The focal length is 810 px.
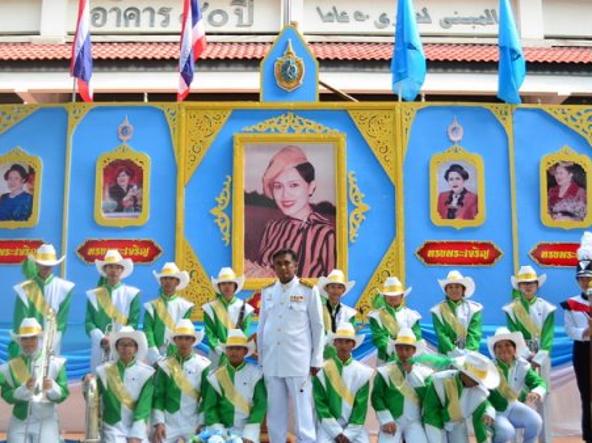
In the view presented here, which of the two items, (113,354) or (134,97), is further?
(134,97)

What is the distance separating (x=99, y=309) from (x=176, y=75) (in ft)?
24.3

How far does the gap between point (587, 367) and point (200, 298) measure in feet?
14.4

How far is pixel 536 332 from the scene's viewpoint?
863cm

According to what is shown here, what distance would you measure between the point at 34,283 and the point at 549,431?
5677 mm

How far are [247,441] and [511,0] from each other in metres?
12.7

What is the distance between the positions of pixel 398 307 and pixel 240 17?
9.84 metres

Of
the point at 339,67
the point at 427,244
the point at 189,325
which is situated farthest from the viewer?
the point at 339,67

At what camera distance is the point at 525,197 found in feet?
33.1

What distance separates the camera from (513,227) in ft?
32.7

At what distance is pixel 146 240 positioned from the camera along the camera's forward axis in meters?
9.98

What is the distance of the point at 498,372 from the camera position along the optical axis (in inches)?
301

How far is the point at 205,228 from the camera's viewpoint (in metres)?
9.96

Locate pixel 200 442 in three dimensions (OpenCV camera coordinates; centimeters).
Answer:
(-72, 166, 613)

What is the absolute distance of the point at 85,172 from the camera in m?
10.2

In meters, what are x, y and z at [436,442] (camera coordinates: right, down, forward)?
(1.30, 2.05, 7.61)

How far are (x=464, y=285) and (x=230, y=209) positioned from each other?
2.99 metres

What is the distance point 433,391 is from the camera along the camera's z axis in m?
7.73

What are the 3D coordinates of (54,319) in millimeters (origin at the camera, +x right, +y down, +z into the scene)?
(-2386, 965, 8007)

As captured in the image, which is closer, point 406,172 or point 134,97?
point 406,172

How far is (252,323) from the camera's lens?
9578 millimetres

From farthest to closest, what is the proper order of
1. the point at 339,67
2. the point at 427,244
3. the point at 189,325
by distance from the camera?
the point at 339,67 → the point at 427,244 → the point at 189,325

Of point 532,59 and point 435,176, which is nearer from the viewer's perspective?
point 435,176
